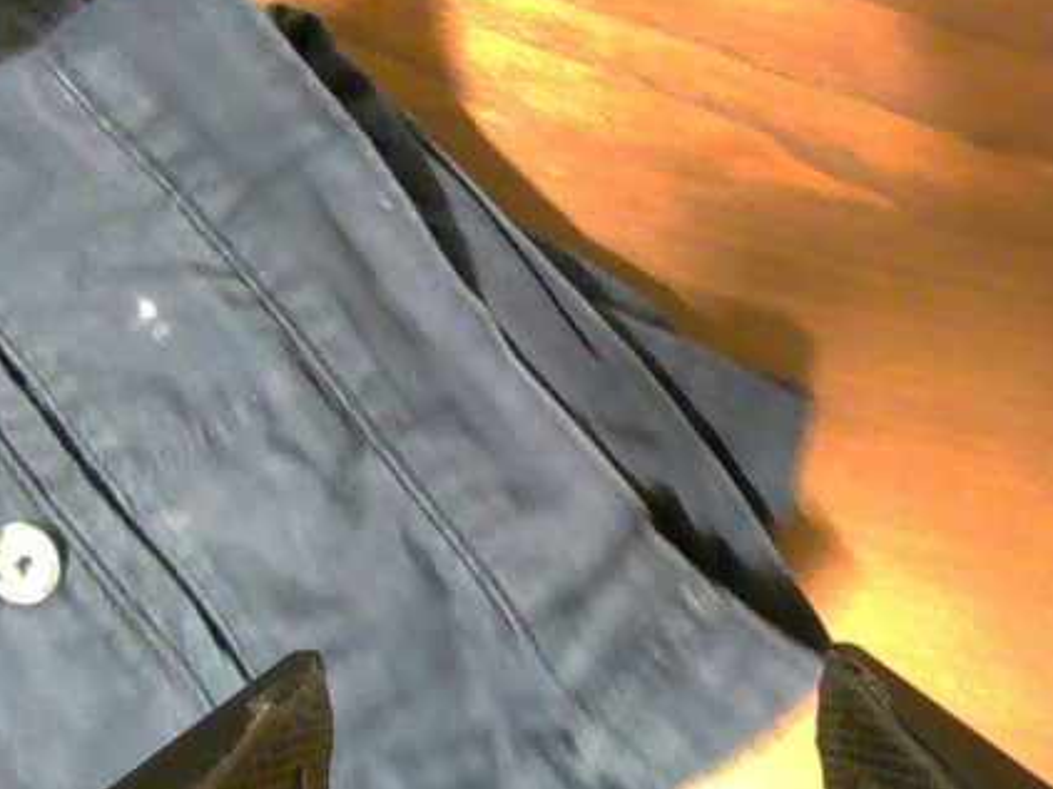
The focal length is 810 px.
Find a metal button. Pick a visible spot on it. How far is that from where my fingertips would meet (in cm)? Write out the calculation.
Where the fingertips would meet: pixel (566, 713), depth ≈ 9.5 cm
Metal button: pixel (23, 563), depth ≈ 21.5 cm
Ahead = object depth - fingertip depth = 21.5 - 9.5 = 12.0 cm
Right of the fingertips ≈ -14.6 cm
Down from the fingertips ≈ 0.4 cm
Straight-line distance = √(ahead² + right² + down²) = √(12.0² + (-14.6)² + 0.4²) = 18.9 cm
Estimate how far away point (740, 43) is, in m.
0.205
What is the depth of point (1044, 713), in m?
0.198
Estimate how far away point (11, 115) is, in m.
0.212
